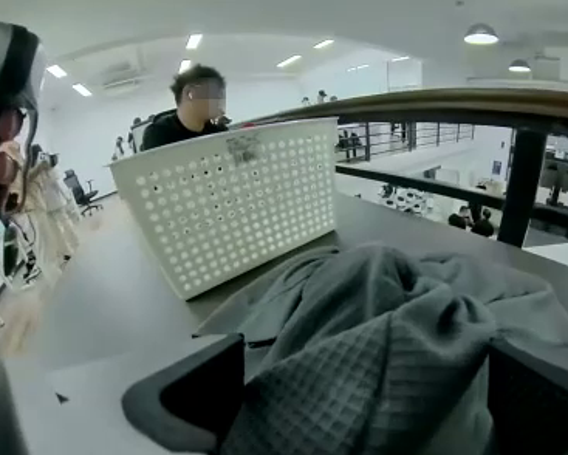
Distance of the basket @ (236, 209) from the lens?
0.339 meters or so.

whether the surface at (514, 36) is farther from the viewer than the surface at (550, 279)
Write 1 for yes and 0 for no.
1

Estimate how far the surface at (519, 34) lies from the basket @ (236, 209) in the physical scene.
About 6.566 meters apart.

